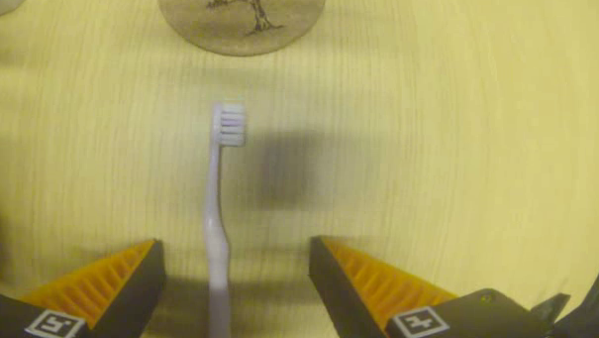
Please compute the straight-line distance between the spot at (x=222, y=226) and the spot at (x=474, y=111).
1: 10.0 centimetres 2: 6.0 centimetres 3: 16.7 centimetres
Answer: 3
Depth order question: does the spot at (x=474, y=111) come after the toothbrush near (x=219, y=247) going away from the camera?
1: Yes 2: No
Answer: 1
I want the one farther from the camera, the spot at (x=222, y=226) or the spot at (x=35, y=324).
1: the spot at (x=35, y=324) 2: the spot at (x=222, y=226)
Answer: 2
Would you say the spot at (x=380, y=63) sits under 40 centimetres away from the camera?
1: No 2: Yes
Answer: 2
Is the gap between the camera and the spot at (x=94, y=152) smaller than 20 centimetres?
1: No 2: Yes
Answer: 2
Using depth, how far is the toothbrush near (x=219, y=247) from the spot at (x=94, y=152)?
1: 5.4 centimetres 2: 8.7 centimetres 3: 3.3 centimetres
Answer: 2
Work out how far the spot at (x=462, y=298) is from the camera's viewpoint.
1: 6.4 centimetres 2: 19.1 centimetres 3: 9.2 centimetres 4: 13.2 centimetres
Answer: 3
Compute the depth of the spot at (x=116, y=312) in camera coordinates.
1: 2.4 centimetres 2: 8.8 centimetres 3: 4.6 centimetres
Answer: 2
